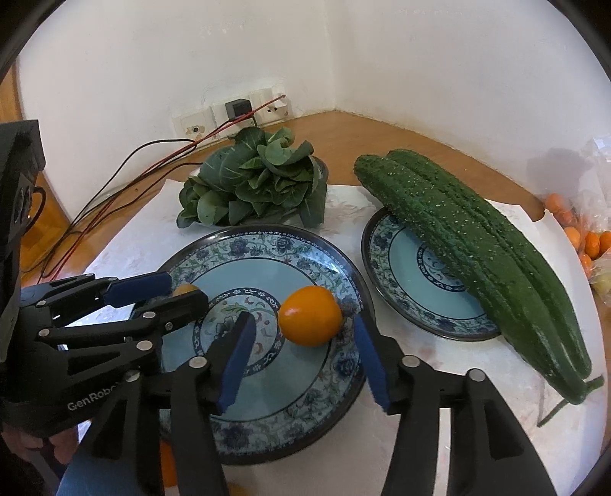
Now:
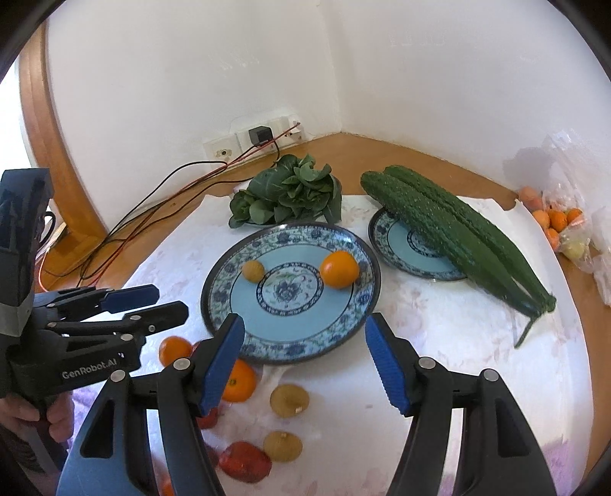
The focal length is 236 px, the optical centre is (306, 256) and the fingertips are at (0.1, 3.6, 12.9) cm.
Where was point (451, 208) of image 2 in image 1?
[485, 221]
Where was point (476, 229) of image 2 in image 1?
[519, 259]
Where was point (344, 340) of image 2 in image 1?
[307, 444]
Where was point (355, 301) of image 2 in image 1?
[332, 369]
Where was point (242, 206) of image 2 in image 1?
[192, 198]
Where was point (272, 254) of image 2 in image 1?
[220, 271]
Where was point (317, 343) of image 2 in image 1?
[267, 432]
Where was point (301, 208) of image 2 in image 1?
[267, 203]
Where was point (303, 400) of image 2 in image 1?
out of view
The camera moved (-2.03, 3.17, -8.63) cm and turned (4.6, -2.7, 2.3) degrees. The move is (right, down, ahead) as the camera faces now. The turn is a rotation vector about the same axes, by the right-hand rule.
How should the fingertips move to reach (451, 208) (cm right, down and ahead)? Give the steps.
In image 1: (485, 221)
Lens distortion: too large to triangulate
Estimated depth ≈ 21.8 cm
Right of the camera ≈ 15.8 cm
Down from the camera ≈ -5.2 cm
From the fingertips = (right, down, depth) - fingertips = (15.8, -5.2, 21.8) - (0.1, 3.6, 12.9) = (15.7, -8.8, 8.9) cm
Would the fingertips close on that exact spot? no
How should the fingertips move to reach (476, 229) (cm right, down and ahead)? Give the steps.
In image 1: (519, 259)
Lens distortion: too large to triangulate
Estimated depth ≈ 19.0 cm
Right of the camera ≈ 17.0 cm
Down from the camera ≈ -2.7 cm
From the fingertips = (right, down, depth) - fingertips = (17.0, -2.7, 19.0) - (0.1, 3.6, 12.9) = (16.9, -6.3, 6.1) cm
Would the fingertips close on that exact spot? no
